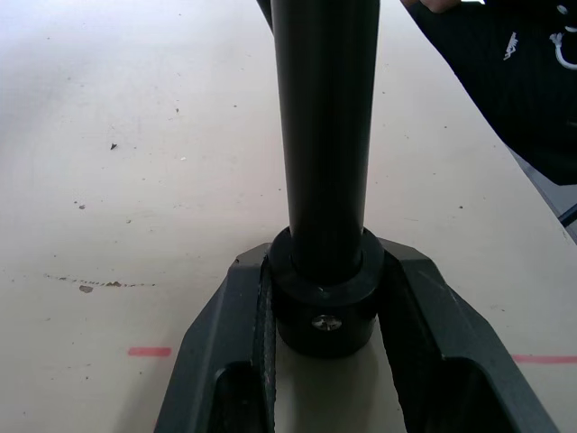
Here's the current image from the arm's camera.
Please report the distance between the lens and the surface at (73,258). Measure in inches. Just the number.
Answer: 4.5
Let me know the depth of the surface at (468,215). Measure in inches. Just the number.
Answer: 5.2
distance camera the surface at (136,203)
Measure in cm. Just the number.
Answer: 13.2
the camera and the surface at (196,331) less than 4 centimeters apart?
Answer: no
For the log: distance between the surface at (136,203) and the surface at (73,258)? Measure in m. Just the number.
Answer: 0.029
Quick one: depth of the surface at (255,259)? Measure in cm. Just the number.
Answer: 7.9
